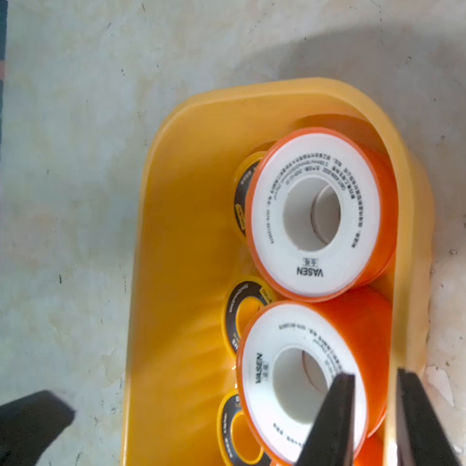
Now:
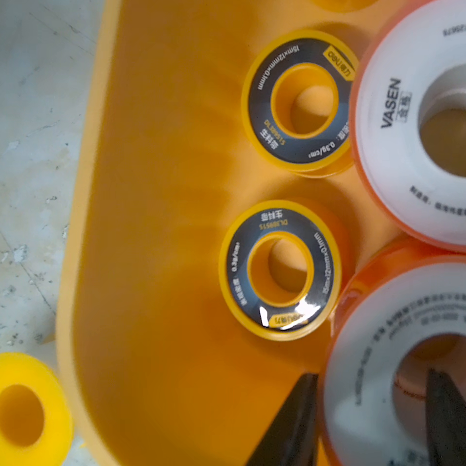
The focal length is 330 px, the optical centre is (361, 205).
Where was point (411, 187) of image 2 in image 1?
[273, 423]
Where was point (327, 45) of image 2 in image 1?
[260, 286]
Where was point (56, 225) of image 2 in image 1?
hidden
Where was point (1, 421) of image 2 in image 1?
out of view
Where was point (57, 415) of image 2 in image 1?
out of view
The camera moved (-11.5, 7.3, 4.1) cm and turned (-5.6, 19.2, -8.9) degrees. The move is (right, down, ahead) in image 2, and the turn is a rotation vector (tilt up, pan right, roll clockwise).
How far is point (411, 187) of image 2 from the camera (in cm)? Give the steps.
In image 1: (273, 423)
Lens distortion: small, but non-square pixels can throw off triangulation
Depth by eye ≈ 9.4 cm
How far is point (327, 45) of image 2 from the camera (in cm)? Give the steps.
In image 1: (260, 286)
Lens distortion: small, but non-square pixels can throw off triangulation
Depth by eye ≈ 12.9 cm
